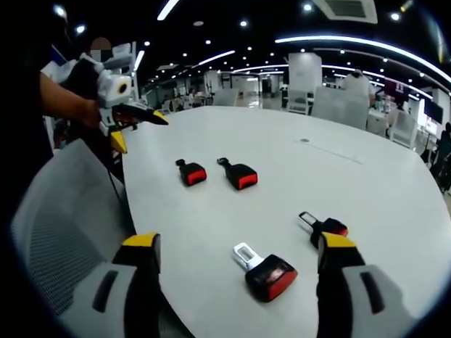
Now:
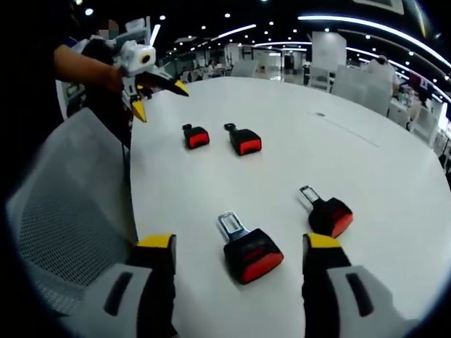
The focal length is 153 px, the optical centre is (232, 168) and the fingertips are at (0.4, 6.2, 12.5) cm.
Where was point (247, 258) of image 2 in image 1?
[268, 279]
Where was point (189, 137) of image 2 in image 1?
[187, 175]
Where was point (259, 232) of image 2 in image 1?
[273, 257]
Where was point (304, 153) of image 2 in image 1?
[296, 181]
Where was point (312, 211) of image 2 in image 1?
[313, 232]
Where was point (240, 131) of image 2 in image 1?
[235, 166]
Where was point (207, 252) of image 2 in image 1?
[228, 281]
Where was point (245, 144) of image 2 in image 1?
[243, 179]
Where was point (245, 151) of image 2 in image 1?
[243, 186]
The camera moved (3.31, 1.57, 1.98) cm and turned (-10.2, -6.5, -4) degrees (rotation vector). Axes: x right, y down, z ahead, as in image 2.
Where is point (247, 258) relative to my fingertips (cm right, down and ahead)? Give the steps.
Same point in image 1: (268, 279)
Lens distortion: too large to triangulate
Estimated depth ≈ 12.3 cm
Right of the camera ≈ 1.4 cm
Down from the camera ≈ 8.3 cm
From the fingertips = (right, down, depth) - fingertips = (1.4, 8.3, 12.3) - (0.4, 6.2, 12.5) = (1.0, 2.1, -0.2) cm
Between the fingers? no
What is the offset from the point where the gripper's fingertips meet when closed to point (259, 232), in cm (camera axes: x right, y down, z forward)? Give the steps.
Same point in image 1: (273, 257)
Lens distortion: too large to triangulate
Estimated depth ≈ 14.6 cm
Right of the camera ≈ 2.8 cm
Down from the camera ≈ 6.6 cm
From the fingertips = (right, down, depth) - fingertips = (2.8, 6.6, 14.6) - (0.4, 6.2, 12.5) = (2.4, 0.4, 2.1) cm
Between the fingers? no
